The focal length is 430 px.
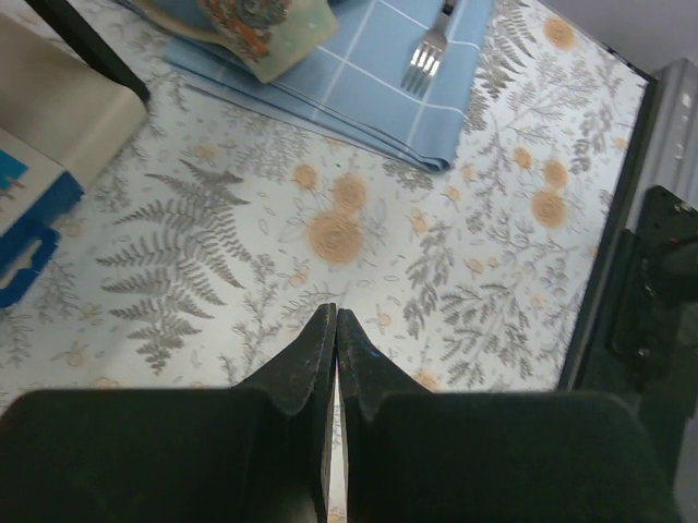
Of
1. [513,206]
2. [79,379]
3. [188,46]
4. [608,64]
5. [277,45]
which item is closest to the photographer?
[79,379]

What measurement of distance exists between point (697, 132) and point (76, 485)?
26.38 inches

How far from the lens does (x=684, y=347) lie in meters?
0.422

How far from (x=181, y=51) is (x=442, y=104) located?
0.748ft

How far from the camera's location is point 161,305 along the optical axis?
300mm

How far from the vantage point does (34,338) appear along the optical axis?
27.5cm

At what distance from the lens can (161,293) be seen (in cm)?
30.2

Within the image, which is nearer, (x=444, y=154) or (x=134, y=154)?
(x=134, y=154)

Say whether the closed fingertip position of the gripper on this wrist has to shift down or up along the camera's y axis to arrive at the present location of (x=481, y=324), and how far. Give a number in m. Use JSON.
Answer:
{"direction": "down", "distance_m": 0.032}

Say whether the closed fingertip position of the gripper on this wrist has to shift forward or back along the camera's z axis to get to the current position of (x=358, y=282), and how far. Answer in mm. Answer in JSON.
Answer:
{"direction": "forward", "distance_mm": 195}

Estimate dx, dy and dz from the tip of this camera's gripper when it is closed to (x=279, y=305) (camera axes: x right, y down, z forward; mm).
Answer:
(-44, 12, 174)

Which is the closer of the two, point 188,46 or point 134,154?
point 134,154

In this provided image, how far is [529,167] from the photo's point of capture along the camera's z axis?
0.419 meters

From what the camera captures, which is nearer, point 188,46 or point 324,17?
point 324,17

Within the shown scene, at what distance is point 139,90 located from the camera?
31.0 centimetres

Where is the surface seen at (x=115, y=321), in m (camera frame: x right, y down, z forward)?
(-0.154, 0.039, 0.290)

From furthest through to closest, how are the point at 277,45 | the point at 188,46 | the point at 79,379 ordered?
the point at 188,46
the point at 277,45
the point at 79,379

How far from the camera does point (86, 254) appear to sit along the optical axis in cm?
29.4

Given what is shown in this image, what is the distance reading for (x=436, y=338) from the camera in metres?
0.352

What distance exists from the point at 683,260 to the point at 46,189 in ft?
1.655

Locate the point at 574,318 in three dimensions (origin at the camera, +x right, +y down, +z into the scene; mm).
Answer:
(217, 49, 395)

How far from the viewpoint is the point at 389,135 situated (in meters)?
0.371

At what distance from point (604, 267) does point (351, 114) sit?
28.7cm

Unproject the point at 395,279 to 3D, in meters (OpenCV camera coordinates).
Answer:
(0.045, 0.012, 0.354)

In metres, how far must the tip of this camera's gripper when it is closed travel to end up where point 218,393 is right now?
0.117

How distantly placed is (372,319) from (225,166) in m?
0.168

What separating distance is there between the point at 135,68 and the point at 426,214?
0.865 feet
